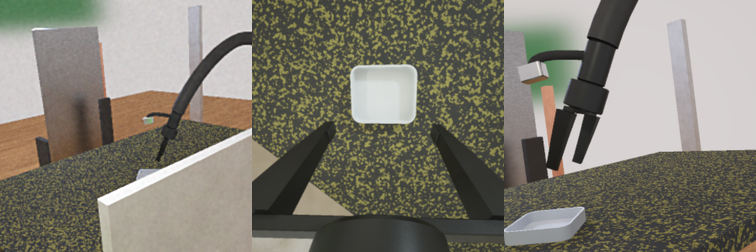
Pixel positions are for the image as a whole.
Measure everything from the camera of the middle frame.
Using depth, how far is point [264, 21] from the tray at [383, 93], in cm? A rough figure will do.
That's roughly 24 centimeters.

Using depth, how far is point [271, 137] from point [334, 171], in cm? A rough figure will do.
That's roughly 14 centimeters.

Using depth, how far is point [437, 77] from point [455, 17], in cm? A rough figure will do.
That's roughly 9 centimeters.

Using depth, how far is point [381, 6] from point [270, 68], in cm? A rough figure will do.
That's roughly 22 centimeters.

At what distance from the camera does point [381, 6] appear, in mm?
175 millimeters, roughly.

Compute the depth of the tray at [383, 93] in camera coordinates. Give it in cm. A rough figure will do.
Looks like 20 centimeters.

